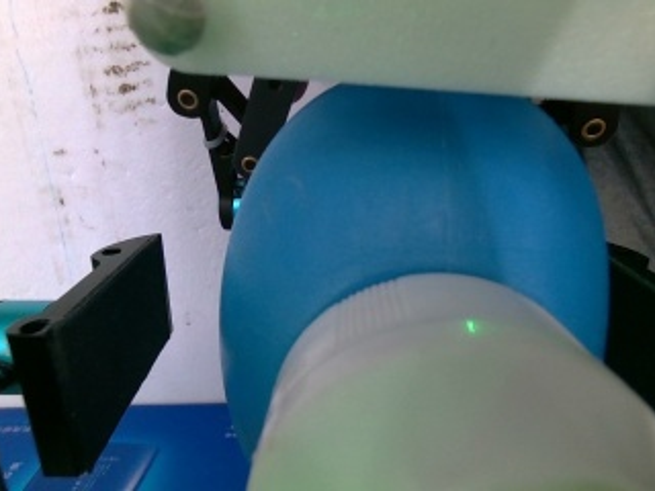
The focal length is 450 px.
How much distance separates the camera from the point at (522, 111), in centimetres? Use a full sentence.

The point at (522, 111) lies at roughly 6.6 cm from the camera.

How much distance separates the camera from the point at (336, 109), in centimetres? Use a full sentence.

The point at (336, 109) lies at roughly 6.7 cm from the camera.

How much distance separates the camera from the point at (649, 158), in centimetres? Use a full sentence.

The point at (649, 158) lies at roughly 35.2 cm from the camera.

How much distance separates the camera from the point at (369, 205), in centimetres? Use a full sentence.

The point at (369, 205) lies at roughly 6.1 cm from the camera.

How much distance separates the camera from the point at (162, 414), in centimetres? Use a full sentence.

The point at (162, 414) lies at roughly 31.2 cm from the camera.

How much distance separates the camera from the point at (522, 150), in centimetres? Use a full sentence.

The point at (522, 150) lies at roughly 6.3 cm from the camera.

